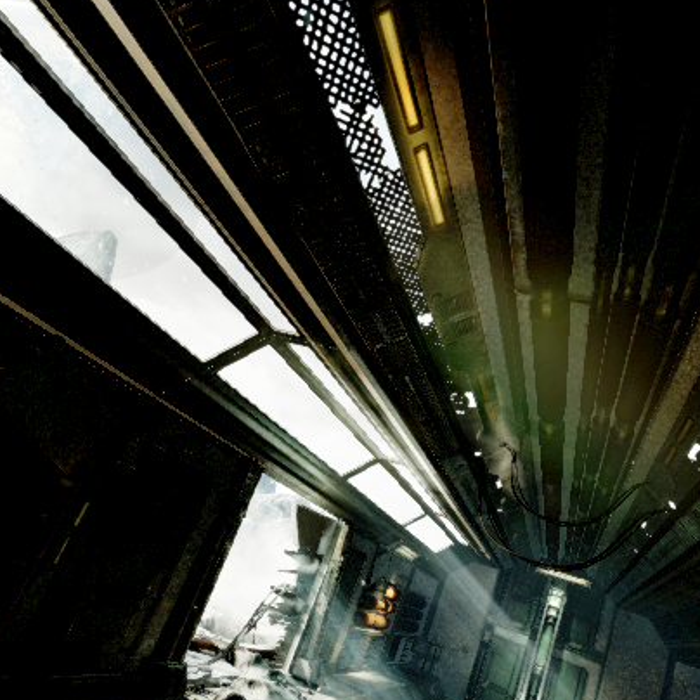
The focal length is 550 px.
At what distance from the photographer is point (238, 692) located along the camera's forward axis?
6.44m

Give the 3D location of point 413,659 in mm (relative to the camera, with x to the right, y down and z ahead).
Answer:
(1912, 9502, 15952)

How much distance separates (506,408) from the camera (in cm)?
636

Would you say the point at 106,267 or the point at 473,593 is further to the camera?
the point at 106,267

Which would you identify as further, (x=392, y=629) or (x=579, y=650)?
(x=579, y=650)

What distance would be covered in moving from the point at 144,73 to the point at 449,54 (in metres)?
1.42

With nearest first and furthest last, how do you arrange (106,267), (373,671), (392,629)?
(373,671), (392,629), (106,267)

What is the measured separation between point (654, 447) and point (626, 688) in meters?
12.5

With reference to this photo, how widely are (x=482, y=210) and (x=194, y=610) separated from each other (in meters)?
5.19

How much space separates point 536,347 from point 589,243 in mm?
1073

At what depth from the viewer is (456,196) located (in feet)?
11.9

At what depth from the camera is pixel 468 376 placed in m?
5.62

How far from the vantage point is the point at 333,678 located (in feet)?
33.2

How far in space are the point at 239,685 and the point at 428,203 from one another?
21.0ft

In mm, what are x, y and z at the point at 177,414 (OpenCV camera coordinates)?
(-1655, 659, 5681)

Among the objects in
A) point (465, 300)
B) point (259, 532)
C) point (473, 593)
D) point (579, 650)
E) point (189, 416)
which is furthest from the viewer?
point (259, 532)

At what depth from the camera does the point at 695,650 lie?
36.4 feet

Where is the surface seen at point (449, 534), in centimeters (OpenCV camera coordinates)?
(246, 456, 1309)

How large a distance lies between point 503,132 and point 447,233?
2.45 ft

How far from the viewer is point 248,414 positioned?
20.1 feet

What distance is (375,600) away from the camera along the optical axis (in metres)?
11.9

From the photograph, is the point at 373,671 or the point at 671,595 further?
the point at 373,671

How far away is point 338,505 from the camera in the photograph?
352 inches
